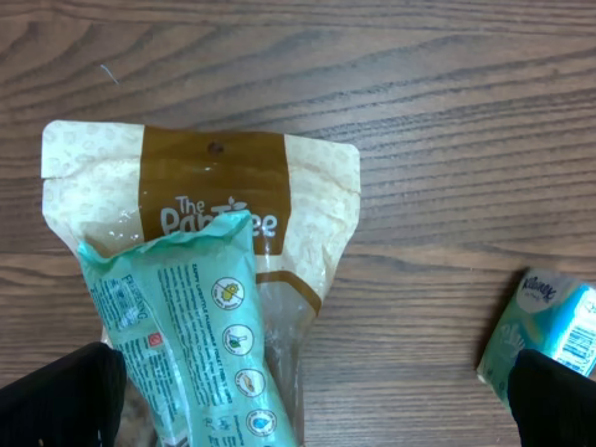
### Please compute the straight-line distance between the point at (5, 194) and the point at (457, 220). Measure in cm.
Around 25.0 cm, point to point.

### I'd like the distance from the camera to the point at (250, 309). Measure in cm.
That's 15.8 cm.

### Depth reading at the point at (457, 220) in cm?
23.3 cm from the camera.

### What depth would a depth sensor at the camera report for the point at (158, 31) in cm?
Somewhere near 21.6 cm.

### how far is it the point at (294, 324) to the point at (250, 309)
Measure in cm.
Close to 5.1 cm.

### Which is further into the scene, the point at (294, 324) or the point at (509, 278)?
The point at (509, 278) sits farther back.

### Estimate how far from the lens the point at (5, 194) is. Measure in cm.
Around 21.9 cm.

